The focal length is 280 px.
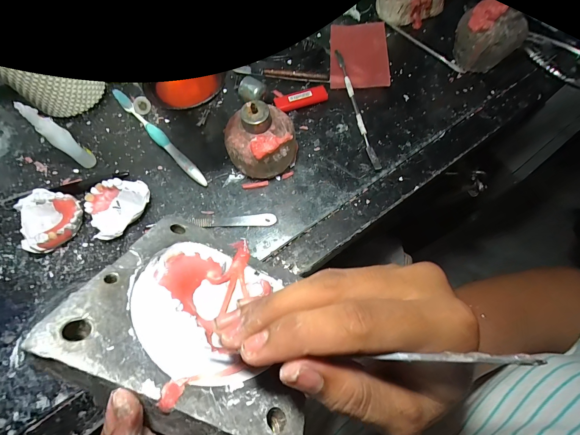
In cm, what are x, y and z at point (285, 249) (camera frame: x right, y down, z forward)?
(-0.5, 3.3, 29.3)

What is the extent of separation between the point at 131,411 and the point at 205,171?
0.252 meters

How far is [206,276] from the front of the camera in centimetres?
18.2

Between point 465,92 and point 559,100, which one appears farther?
point 559,100

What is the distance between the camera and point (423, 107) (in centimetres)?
34.7

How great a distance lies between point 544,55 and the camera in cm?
35.9

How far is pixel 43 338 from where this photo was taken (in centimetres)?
11.6

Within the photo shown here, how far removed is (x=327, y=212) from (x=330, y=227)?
18 millimetres

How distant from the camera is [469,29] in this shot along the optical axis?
322 mm

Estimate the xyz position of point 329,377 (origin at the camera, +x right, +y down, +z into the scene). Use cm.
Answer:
(1.7, 6.8, 11.7)

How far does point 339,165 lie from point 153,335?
0.831ft

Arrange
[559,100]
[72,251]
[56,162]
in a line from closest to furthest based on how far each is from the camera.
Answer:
[72,251] < [56,162] < [559,100]

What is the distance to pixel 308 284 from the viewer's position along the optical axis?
0.429 ft

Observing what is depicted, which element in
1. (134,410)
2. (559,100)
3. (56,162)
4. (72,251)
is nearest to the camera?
(134,410)

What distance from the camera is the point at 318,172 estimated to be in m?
0.321

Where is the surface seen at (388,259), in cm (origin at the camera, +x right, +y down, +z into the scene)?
(16.2, 7.0, 45.9)

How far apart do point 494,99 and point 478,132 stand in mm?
58

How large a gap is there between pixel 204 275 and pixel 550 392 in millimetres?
234

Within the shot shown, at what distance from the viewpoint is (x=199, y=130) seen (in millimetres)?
350

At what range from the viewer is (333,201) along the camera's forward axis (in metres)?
0.308

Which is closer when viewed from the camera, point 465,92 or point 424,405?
point 424,405

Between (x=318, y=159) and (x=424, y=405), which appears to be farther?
(x=318, y=159)
